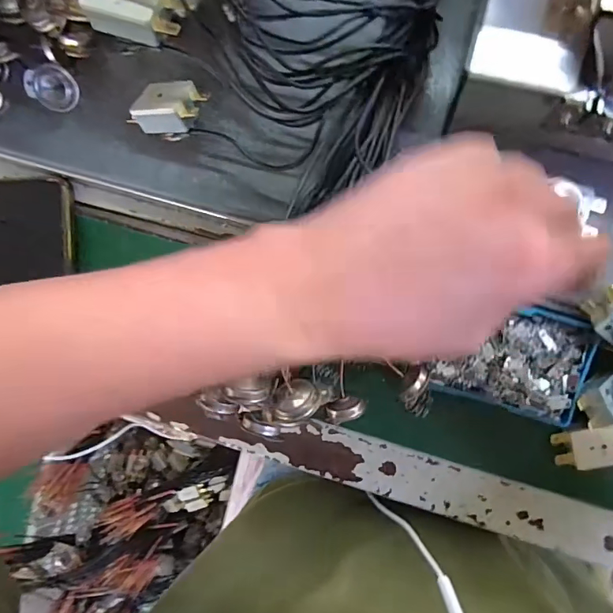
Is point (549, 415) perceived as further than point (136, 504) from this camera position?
No

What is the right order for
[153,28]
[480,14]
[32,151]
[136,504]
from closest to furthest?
1. [480,14]
2. [153,28]
3. [32,151]
4. [136,504]

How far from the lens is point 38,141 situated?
332 millimetres

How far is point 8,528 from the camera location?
75.1 cm

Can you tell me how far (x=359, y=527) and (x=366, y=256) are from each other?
0.237 m

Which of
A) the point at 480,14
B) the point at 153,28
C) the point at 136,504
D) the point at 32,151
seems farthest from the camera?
the point at 136,504

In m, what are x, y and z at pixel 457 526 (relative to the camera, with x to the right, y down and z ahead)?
(0.116, 0.170, 0.332)

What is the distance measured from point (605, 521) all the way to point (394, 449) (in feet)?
0.511

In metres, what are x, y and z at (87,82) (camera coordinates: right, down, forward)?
(-0.153, -0.157, 0.327)

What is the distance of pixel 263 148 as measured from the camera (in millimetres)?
308

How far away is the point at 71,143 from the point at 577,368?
378 mm

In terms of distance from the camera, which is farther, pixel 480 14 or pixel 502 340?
pixel 502 340

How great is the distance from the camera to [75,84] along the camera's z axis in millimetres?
322

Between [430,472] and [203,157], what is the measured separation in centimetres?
27.4

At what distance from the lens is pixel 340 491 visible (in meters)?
0.353

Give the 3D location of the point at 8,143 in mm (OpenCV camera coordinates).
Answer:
(-216, -118, 340)

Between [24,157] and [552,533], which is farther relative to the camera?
[24,157]

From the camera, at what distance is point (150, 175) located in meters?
0.318

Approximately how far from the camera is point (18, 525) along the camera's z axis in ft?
2.496

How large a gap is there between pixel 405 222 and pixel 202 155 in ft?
0.647

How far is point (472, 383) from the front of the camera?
11.74 inches

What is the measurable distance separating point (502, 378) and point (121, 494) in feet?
2.546

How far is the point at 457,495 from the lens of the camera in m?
0.315
